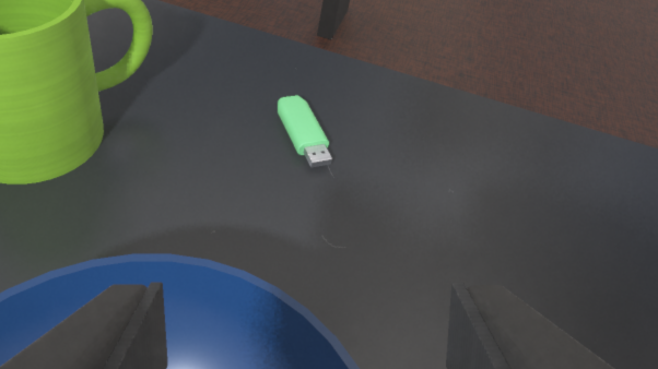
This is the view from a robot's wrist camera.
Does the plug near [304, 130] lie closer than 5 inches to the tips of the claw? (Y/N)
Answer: N
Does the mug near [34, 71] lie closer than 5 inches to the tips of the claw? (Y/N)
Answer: N
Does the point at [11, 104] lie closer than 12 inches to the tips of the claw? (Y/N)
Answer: Y
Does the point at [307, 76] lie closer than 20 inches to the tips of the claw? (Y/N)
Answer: Y
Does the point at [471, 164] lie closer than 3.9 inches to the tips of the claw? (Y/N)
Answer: N
